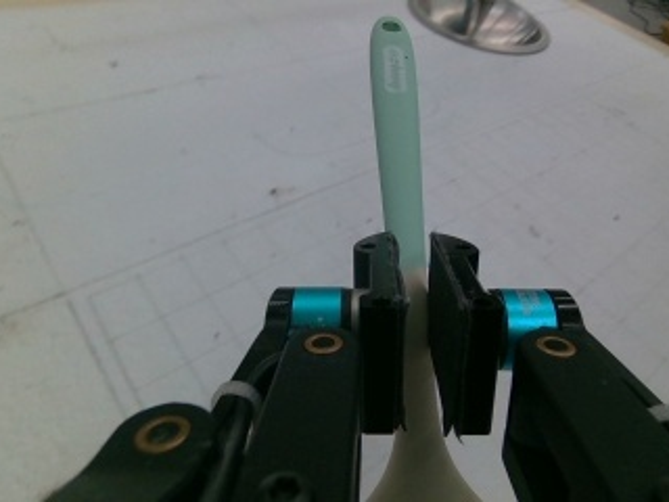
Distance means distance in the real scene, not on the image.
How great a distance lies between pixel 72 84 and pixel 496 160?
269 millimetres

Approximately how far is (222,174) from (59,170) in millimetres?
78

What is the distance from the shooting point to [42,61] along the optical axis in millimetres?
297

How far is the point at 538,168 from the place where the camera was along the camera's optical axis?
0.962 ft

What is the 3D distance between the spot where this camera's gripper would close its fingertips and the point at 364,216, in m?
0.131

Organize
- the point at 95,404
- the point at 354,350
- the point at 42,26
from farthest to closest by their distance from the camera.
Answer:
1. the point at 42,26
2. the point at 95,404
3. the point at 354,350

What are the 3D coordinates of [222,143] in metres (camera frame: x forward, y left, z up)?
(0.266, 0.064, 0.062)

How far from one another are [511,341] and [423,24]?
42.1 centimetres

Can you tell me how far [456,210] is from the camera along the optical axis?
0.254m

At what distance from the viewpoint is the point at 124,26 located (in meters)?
0.341

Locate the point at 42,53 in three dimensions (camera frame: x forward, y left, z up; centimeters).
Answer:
(30.3, 18.6, 12.7)

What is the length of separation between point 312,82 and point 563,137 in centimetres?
18.8

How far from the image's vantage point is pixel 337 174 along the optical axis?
0.856 ft

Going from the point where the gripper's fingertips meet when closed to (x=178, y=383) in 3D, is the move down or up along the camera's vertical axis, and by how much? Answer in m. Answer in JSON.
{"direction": "down", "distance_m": 0.042}

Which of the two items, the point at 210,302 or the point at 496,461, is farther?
the point at 210,302

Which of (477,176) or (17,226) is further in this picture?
(477,176)

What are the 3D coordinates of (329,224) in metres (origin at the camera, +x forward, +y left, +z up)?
(0.234, 0.002, 0.013)

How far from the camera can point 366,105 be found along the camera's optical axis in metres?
0.314

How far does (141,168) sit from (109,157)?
0.058ft

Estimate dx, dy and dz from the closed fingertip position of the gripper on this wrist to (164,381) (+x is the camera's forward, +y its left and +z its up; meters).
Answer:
(0.059, 0.080, -0.041)

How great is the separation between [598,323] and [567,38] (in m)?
0.375

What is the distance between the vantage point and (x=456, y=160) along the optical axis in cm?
28.7

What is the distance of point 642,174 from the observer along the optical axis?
0.306 metres

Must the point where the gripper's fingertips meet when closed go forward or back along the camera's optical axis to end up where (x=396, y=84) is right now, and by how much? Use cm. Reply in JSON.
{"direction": "forward", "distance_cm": 2.2}

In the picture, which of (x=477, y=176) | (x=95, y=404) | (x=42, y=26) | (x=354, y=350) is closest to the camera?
(x=354, y=350)

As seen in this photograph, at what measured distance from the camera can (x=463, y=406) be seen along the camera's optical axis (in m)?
0.075

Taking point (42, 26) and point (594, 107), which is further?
point (594, 107)
